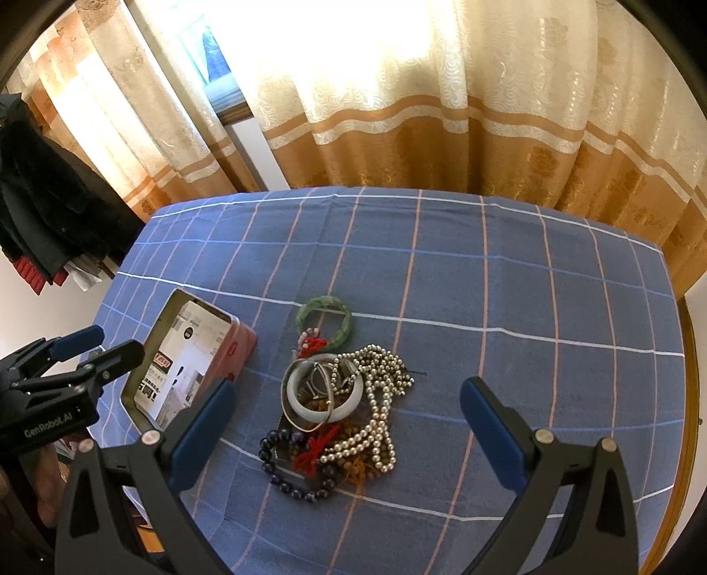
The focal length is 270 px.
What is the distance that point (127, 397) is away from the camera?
28.9 cm

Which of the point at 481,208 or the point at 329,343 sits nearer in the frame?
the point at 329,343

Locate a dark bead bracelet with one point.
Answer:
(283, 465)

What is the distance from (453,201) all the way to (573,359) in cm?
25.7

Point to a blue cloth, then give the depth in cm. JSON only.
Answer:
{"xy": [508, 288], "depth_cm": 26.4}

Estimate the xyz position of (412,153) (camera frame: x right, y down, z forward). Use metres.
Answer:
(0.184, -0.411, 0.655)

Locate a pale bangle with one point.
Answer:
[325, 409]

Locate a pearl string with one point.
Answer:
(380, 416)

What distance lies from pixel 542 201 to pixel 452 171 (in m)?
0.263

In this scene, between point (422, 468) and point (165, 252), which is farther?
point (165, 252)

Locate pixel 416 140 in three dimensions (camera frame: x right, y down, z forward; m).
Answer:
(0.192, -0.439, 0.629)

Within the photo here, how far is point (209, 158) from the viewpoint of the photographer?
0.703 metres

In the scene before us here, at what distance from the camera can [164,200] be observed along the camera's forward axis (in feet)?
3.209

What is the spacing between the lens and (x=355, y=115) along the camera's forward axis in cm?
54.9

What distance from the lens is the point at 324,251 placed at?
1.169ft

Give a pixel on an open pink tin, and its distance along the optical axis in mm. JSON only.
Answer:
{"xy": [241, 350], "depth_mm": 298}

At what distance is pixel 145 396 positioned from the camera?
0.310m

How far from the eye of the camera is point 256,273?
1.216ft

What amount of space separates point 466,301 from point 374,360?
0.117 m

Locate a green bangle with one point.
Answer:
(327,321)

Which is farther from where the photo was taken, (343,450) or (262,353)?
(262,353)

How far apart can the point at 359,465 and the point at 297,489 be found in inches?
2.93

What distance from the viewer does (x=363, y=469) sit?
0.207 metres
